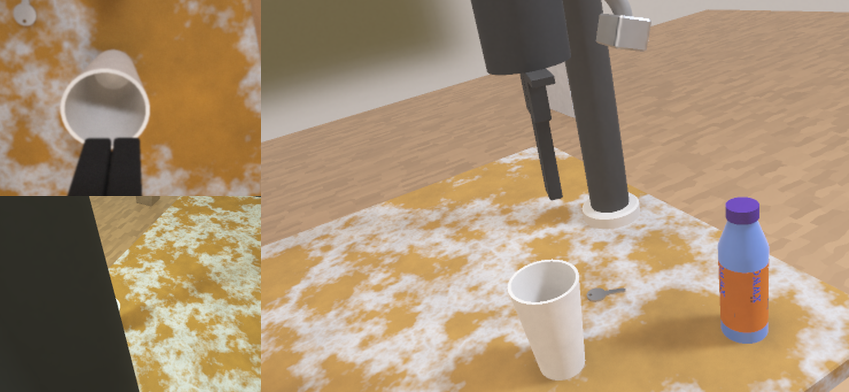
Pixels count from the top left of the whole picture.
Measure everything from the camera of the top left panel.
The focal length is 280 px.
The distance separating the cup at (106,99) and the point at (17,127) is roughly 12.7 cm.
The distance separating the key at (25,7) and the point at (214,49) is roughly 21.5 cm.
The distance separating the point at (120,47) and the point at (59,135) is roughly 13.6 cm.
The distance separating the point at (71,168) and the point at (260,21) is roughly 86.0 cm.
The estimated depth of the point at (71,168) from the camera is 38.0 cm.
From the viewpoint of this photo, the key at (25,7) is 29.6 cm away.
